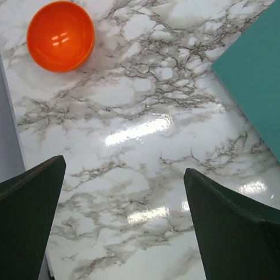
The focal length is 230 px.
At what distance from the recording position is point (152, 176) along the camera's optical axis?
15.64 inches

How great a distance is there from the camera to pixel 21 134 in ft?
1.38

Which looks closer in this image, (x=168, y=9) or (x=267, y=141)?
(x=267, y=141)

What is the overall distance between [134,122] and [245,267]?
0.34m

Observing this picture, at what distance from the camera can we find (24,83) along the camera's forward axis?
0.42m

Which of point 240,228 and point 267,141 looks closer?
point 240,228

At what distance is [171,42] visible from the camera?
15.58 inches

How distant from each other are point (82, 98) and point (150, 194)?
21.0 cm

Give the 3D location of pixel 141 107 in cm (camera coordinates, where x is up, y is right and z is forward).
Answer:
(5.6, 0.1, 40.0)

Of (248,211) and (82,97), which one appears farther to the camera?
(82,97)

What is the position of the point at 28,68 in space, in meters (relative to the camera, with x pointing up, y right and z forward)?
(0.136, -0.211, 0.420)

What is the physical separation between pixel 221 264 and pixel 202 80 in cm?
34.3

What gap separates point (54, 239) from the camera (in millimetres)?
414

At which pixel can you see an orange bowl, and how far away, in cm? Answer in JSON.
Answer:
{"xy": [61, 36], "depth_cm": 39.4}

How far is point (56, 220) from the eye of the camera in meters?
0.41

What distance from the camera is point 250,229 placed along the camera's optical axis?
69 millimetres

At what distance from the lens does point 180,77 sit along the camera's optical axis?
394 millimetres

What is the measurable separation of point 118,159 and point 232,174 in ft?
0.64
